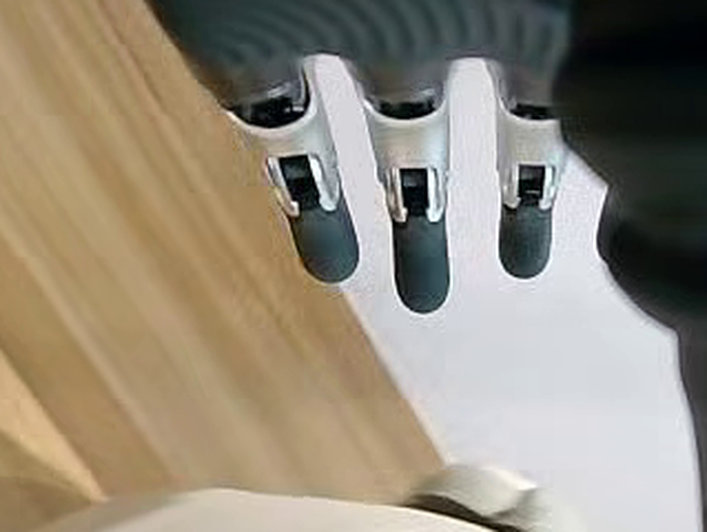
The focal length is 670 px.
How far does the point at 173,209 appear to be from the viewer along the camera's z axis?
0.139m

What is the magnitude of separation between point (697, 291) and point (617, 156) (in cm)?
1.4

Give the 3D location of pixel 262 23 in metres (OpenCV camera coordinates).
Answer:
(-0.009, -0.026, 0.081)

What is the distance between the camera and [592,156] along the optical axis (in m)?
0.062

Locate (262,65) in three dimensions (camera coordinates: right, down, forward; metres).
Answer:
(-0.010, -0.024, 0.090)

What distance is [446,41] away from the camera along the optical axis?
0.079 m

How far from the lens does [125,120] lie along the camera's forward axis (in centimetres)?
13.7

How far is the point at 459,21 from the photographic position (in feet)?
0.244

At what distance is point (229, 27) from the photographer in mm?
82

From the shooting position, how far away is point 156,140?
139mm

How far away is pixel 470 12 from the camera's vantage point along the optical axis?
7.3cm

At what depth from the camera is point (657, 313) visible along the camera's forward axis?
2.25 inches

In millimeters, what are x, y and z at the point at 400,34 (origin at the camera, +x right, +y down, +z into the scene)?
(6, -25, 79)
